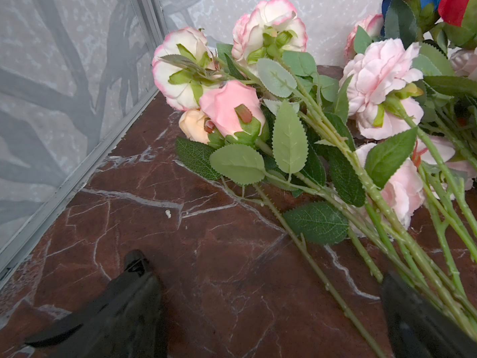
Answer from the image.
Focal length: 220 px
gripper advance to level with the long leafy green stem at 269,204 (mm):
102
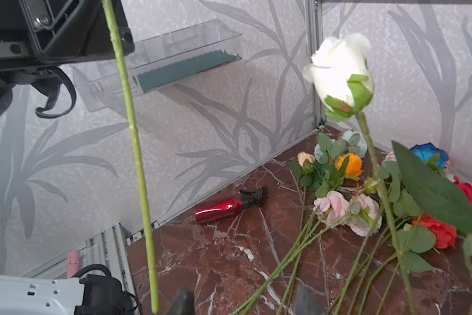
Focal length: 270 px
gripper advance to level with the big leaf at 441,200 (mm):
63
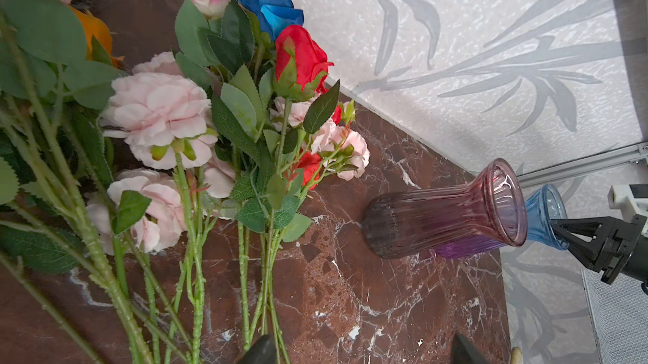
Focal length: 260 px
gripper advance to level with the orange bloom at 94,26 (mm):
193
